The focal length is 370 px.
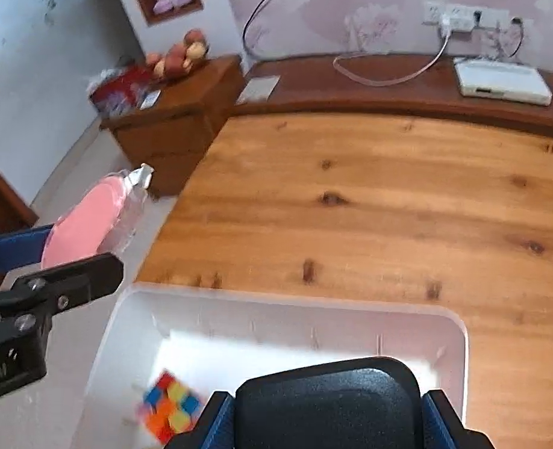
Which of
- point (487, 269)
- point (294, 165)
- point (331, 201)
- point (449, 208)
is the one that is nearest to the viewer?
point (487, 269)

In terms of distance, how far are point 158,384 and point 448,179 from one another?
41.5 centimetres

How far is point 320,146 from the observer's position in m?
0.549

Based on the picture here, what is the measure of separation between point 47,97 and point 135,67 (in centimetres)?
128.9

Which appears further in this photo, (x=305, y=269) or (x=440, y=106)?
(x=440, y=106)

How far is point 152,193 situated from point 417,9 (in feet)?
4.436

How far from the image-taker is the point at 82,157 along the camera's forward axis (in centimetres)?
231.0

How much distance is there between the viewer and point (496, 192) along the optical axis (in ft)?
1.370

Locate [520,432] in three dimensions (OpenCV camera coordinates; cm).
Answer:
(21.2, 17.4, 23.4)

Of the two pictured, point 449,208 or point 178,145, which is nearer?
point 449,208

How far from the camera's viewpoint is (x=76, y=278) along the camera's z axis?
0.442 feet

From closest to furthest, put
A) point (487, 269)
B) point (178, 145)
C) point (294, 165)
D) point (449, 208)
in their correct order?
point (487, 269)
point (449, 208)
point (294, 165)
point (178, 145)

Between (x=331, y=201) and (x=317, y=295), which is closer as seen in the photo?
(x=317, y=295)

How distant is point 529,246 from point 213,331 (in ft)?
1.195

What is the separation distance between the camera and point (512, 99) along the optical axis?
1.008m

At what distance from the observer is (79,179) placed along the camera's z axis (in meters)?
2.109

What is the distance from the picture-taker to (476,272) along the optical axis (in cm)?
35.1

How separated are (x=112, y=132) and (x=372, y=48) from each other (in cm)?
107.8

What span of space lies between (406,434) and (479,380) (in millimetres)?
259

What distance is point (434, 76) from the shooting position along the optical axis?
1.189 metres

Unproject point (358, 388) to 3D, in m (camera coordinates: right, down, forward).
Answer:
(0.022, 0.044, 0.091)

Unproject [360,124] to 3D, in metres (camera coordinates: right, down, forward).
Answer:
(0.127, -0.163, 0.567)

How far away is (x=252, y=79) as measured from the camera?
145.2 cm
